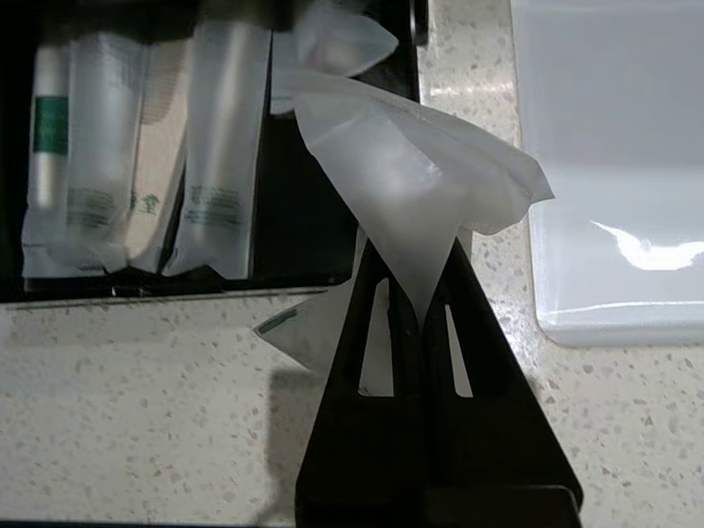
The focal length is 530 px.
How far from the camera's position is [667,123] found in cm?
31.6

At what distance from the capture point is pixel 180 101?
254 millimetres

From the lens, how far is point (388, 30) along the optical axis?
240mm

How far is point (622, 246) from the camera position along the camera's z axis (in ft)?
0.974

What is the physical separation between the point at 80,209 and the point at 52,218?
1.39 inches

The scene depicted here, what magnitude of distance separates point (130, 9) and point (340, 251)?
149 millimetres

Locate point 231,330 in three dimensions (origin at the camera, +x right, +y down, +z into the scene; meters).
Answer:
(-0.058, 0.032, 0.254)

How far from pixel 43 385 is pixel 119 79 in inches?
6.09

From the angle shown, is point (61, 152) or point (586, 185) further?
point (586, 185)

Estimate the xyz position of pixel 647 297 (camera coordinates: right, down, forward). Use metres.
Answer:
(0.164, 0.018, 0.288)

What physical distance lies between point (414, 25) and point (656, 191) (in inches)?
7.18

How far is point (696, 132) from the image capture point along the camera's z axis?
0.316m

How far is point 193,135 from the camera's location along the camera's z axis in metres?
0.249

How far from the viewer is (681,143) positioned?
0.314m

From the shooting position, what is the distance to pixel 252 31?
0.801 feet

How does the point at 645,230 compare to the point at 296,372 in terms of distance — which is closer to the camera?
the point at 296,372

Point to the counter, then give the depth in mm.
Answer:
(92, 416), 258 mm

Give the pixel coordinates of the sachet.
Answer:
[406, 167]

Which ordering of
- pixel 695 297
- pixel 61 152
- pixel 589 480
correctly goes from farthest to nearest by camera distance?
pixel 695 297
pixel 61 152
pixel 589 480

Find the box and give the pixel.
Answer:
(302, 231)
